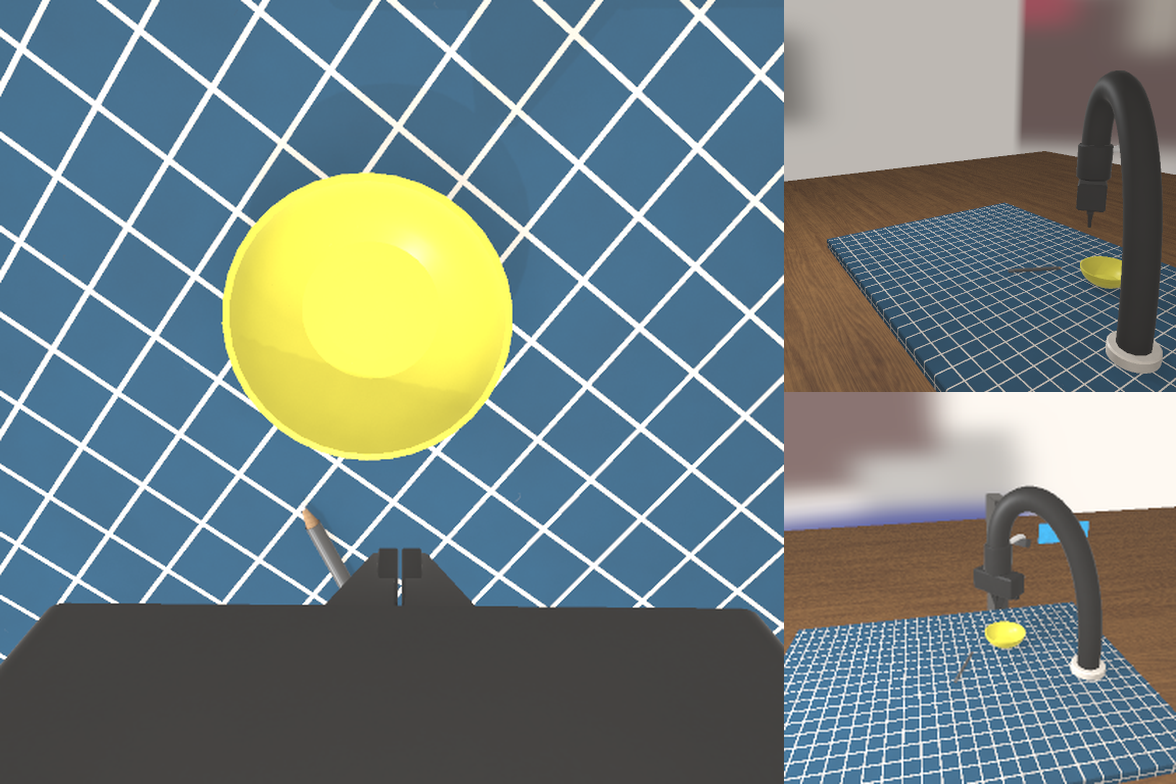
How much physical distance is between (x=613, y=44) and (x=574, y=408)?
0.16 metres

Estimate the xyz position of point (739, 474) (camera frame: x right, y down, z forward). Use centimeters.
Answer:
(18.2, 4.4, 31.9)

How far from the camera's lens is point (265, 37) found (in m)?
0.26

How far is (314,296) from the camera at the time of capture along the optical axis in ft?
0.95

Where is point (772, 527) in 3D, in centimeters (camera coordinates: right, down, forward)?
(20.5, 7.4, 32.8)

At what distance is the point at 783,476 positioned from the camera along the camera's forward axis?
319mm

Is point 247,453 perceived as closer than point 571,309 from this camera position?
No

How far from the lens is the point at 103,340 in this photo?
0.991ft

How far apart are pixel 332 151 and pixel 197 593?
0.25 metres

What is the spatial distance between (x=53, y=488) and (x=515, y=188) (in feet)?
0.93

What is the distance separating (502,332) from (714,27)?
0.16 m

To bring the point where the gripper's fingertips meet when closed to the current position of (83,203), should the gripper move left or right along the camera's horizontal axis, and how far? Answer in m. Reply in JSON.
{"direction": "left", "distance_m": 0.145}

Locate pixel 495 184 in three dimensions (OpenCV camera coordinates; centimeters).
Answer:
(4.7, -9.5, 27.8)

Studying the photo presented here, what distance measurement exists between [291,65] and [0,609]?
1.096 feet

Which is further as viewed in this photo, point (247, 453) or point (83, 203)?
point (247, 453)

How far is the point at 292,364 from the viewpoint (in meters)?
0.29

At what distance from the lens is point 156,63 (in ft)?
0.87

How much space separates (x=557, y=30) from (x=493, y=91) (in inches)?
1.39

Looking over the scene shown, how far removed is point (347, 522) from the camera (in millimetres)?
331

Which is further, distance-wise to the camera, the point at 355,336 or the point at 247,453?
the point at 247,453

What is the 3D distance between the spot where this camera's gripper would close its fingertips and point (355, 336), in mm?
143

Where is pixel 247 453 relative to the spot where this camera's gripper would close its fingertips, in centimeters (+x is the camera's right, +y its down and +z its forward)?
(-7.7, -1.6, 14.3)

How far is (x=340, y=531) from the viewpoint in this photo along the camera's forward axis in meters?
0.33

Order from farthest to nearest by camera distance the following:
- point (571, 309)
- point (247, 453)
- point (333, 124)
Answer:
1. point (247, 453)
2. point (571, 309)
3. point (333, 124)

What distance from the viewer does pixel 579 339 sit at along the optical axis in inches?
11.76

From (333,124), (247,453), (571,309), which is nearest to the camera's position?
(333,124)
